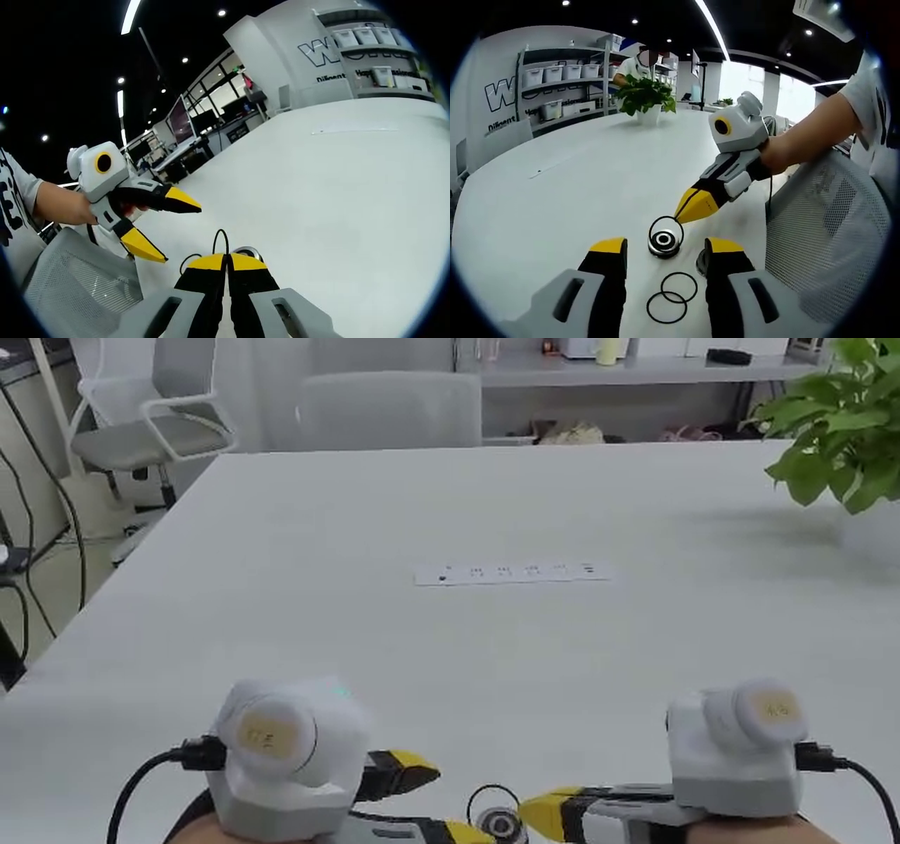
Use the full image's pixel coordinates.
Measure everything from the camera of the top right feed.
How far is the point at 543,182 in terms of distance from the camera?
28.9 centimetres

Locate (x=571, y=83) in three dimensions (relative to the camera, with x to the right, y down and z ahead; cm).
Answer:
(-160.1, -140.3, 169.1)

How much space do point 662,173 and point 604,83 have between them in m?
2.408

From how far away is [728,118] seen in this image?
179 millimetres

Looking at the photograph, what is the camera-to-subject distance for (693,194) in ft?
0.599

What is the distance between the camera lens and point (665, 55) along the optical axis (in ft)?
11.958

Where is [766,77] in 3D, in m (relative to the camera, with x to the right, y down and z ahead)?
(3.417, -3.347, 3.724)

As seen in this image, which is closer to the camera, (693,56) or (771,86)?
(693,56)

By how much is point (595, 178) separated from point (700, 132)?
582mm

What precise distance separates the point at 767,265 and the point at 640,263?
206 mm

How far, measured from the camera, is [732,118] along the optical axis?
174 mm

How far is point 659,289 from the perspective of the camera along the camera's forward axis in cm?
13.7

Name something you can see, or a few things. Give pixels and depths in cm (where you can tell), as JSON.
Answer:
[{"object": "wheel", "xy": [665, 244], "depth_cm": 17.7}, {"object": "ring", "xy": [666, 229]}]

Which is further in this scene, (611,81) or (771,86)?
(771,86)

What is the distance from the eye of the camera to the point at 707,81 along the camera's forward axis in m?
4.759

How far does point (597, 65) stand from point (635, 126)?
190.9cm

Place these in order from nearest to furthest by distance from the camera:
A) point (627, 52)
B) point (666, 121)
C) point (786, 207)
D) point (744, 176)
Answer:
point (744, 176) → point (786, 207) → point (666, 121) → point (627, 52)

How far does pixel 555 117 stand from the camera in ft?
5.252
